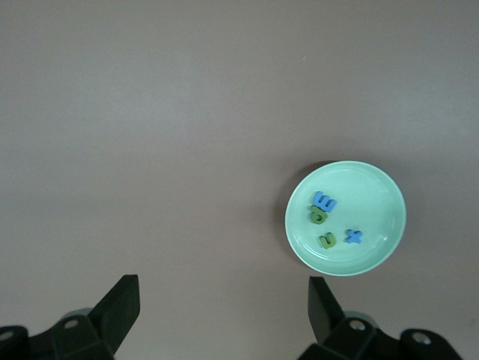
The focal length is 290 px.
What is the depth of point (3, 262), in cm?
54.9
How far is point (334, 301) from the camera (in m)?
0.12
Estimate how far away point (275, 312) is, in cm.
54.9
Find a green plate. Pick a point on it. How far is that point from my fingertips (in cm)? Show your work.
Where the fingertips would meet: pixel (223, 293), depth ~ 16.4 cm
Green plate: pixel (370, 206), depth ~ 50.0 cm
Ahead = object depth - fingertip depth = 50.0 - 16.4 = 33.6 cm
Right of the fingertips ~ 23.2 cm
Down from the fingertips ~ -2.2 cm
Distance = sqrt(ahead**2 + right**2 + down**2) = sqrt(33.6**2 + 23.2**2 + (-2.2)**2) = 40.9 cm
